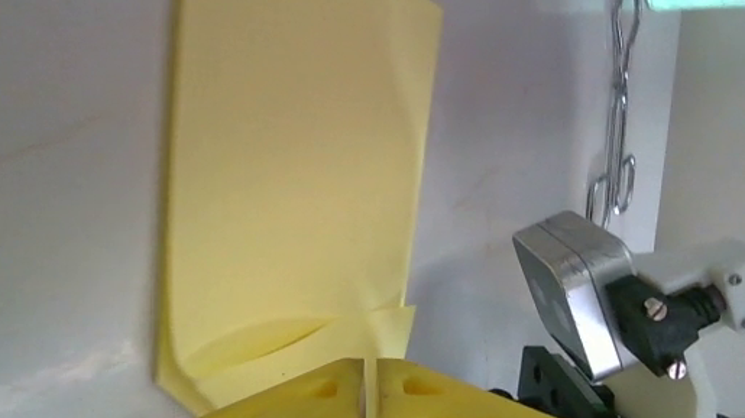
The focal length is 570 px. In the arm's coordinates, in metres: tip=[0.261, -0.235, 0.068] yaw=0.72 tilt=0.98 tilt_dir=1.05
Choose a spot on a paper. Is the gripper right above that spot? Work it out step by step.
Paper: pixel (307, 54)
Where the gripper would land: (171, 313)
Gap right in the image ≈ 0.044 m
Gap up in the image ≈ 0.057 m
Image right, in the arm's axes = (cos(yaw), sin(yaw)) = (cos(0.72), sin(0.72)) = (0.752, 0.659)
Image up, in the arm's axes = (-sin(yaw), cos(yaw)) = (-0.659, 0.752)
Move = gap right · image right + gap up · image up = 0.044 · (0.752, 0.659) + 0.057 · (-0.659, 0.752) = (-0.004, 0.072) m
Target = tip + move = (0.261, -0.235) + (-0.004, 0.072) = (0.257, -0.163) m
Length of the move = √((-0.004)² + 0.072²) = 0.072 m
Lined up (within 0.02 m)? 0.072 ≥ 0.02, so no
